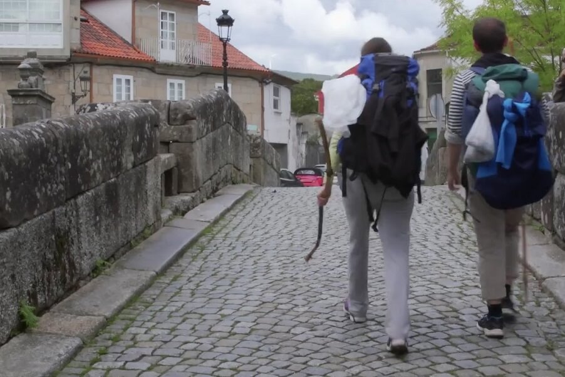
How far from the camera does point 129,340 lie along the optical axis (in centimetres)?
453

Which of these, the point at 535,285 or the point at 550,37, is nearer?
the point at 535,285

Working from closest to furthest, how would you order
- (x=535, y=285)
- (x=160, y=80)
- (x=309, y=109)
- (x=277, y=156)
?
(x=535, y=285)
(x=277, y=156)
(x=160, y=80)
(x=309, y=109)

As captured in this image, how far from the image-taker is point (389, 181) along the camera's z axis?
161 inches

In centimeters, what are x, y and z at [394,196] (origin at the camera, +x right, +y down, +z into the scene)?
(60, 4, 422)

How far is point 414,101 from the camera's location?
4.17 m

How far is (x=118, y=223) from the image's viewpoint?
621 cm

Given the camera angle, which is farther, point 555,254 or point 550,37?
point 550,37

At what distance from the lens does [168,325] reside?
4820 millimetres

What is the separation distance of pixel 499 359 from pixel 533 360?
17cm

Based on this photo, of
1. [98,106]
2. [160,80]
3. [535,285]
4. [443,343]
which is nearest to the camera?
[443,343]

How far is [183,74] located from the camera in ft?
117

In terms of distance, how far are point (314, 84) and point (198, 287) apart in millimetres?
58167

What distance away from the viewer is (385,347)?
168 inches

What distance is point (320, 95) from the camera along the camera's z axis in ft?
14.3

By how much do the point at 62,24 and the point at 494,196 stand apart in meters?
29.2

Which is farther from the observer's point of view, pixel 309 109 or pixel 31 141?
pixel 309 109

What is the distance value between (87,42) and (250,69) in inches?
336

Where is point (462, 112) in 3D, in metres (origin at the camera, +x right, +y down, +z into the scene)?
(1.00, -0.42, 4.34)

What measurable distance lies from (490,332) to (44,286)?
8.52 ft

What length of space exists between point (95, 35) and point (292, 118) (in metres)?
16.3

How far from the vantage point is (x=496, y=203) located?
413 centimetres

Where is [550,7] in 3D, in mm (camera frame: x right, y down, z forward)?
(7810, -5259, 22750)
